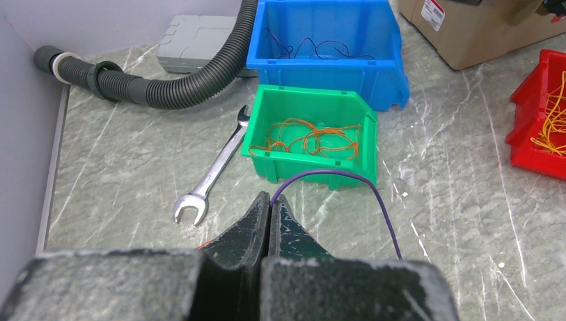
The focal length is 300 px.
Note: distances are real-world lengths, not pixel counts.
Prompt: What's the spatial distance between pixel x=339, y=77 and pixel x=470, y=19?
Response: They're about 23.1 cm apart.

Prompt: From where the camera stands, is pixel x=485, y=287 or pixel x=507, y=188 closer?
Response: The nearer one is pixel x=485, y=287.

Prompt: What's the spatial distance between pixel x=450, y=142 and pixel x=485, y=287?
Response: It's about 21.1 cm.

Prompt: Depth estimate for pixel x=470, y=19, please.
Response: 45.4 cm or so.

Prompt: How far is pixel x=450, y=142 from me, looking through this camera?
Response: About 46.2 cm from the camera.

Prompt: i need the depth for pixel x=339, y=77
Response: It's about 42.5 cm away.

